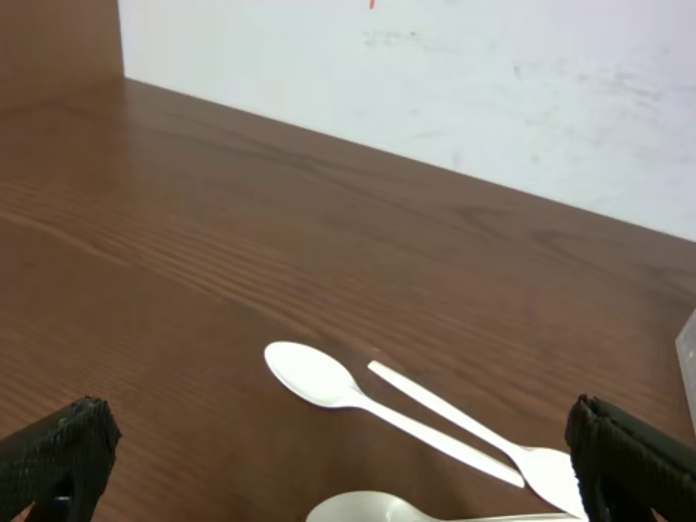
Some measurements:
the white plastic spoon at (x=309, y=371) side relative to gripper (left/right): Left.
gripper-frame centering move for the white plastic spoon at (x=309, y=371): Left by 2 centimetres, down by 13 centimetres.
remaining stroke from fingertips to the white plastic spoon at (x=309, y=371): 17 centimetres.
